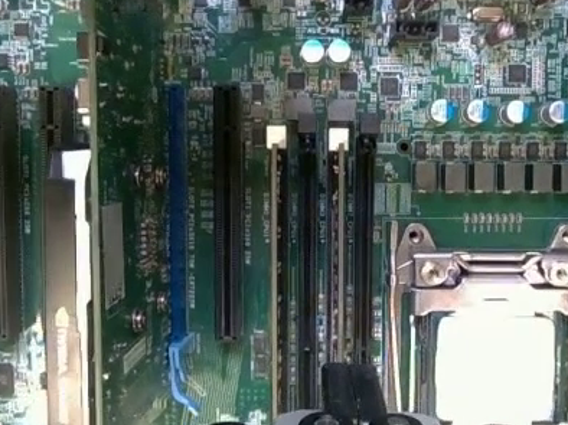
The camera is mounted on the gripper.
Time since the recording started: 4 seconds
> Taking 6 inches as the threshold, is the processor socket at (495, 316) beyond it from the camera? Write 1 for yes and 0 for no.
1
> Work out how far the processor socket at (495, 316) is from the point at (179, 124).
~5.2 inches.
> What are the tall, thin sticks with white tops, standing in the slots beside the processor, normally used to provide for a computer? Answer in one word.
Memory
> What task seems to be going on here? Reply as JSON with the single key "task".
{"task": "assembling or servicing a computer"}
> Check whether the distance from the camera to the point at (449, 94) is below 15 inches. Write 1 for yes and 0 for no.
1
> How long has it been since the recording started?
It has been 4 seconds since the recording started.
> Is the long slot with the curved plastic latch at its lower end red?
No, that slot is blue.
